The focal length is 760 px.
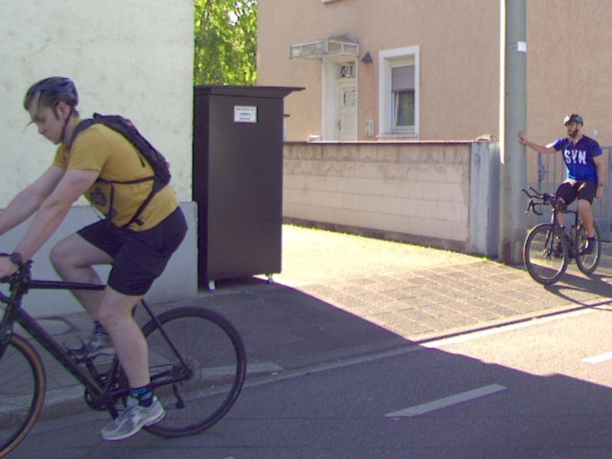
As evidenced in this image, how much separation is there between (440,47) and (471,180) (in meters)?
5.89

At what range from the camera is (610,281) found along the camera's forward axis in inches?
339

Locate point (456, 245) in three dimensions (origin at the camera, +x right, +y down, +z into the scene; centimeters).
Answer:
(206, 22, 1024)

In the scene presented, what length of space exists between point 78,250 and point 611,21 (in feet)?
34.0

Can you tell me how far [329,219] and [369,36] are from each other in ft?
19.3

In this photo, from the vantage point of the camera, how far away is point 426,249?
1007cm

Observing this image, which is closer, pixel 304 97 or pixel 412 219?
pixel 412 219

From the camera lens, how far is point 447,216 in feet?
34.0

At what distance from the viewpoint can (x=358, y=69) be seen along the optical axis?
17.3m

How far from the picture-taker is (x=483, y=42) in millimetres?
14053

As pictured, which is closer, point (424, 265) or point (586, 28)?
point (424, 265)

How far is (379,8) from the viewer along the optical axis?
649 inches

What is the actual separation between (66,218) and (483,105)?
453 inches

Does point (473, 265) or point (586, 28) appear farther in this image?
point (586, 28)

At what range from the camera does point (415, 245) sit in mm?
10493

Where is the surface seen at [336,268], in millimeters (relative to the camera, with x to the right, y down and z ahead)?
(372, 418, 8755)

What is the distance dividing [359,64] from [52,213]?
14214mm

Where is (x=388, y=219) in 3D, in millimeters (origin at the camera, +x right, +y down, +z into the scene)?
(1260, -143, 11434)

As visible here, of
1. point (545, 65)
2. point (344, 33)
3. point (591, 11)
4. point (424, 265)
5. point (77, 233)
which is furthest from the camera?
point (344, 33)

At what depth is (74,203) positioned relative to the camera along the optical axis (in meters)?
3.75

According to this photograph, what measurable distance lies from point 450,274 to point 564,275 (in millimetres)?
1403

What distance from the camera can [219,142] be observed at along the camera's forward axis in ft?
24.6

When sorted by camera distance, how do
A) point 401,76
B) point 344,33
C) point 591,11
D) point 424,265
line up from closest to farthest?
point 424,265 → point 591,11 → point 401,76 → point 344,33
